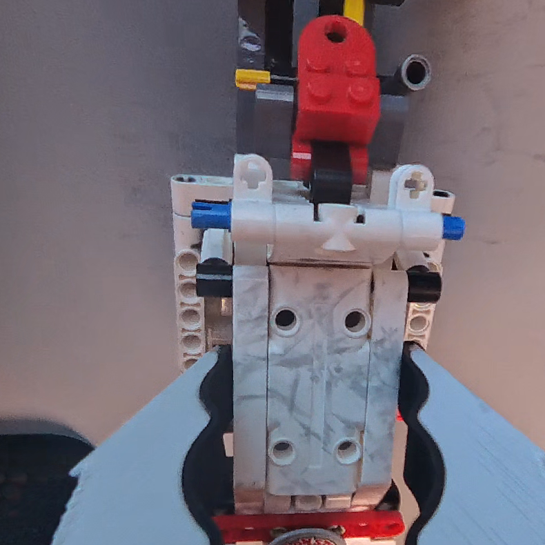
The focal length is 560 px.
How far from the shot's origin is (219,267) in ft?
0.432

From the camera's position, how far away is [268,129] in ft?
0.504

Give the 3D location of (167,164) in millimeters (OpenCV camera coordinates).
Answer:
(-43, -41, 259)

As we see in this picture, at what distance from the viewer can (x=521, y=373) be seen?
186 mm

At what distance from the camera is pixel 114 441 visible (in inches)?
3.87

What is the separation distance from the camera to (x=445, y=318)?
200mm

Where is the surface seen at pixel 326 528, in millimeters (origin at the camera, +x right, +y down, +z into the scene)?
(14, 68, 134)

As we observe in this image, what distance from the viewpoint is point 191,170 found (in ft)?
0.829

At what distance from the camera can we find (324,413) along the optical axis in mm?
128

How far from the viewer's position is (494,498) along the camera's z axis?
0.079 metres

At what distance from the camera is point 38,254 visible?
310mm
